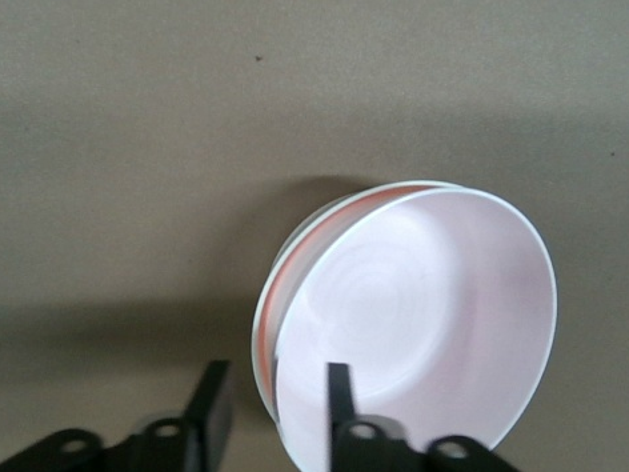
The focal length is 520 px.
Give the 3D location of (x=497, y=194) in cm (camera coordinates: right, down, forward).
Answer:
(8.3, -1.9, 23.3)

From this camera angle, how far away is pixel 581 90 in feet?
0.76

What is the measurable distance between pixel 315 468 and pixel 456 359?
0.08 meters

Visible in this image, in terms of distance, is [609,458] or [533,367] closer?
[533,367]

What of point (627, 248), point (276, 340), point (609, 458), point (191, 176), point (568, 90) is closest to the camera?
point (276, 340)

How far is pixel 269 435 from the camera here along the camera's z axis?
0.23 metres

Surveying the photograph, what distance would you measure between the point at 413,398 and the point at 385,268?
60 mm

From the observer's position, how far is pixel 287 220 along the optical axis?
0.21 m

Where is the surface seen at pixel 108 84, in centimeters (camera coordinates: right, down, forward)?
(-7.6, -5.6, 18.8)

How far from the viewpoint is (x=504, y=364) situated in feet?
0.71

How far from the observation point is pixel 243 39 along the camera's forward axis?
0.640ft

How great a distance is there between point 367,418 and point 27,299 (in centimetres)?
14.6

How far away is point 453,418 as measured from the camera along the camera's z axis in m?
0.22

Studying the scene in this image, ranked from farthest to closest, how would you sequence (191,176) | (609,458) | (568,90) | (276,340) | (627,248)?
(609,458)
(627,248)
(568,90)
(191,176)
(276,340)

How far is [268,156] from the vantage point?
0.21 meters

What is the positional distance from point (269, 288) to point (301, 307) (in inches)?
1.11

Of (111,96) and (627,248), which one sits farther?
(627,248)

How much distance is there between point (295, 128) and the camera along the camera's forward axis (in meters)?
0.21

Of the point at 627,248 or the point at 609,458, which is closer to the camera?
the point at 627,248

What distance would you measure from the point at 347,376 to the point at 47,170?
13.3 centimetres

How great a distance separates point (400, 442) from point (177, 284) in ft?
0.39

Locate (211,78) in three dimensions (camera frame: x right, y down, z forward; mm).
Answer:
(-40, -61, 196)

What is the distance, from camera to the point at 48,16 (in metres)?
0.18
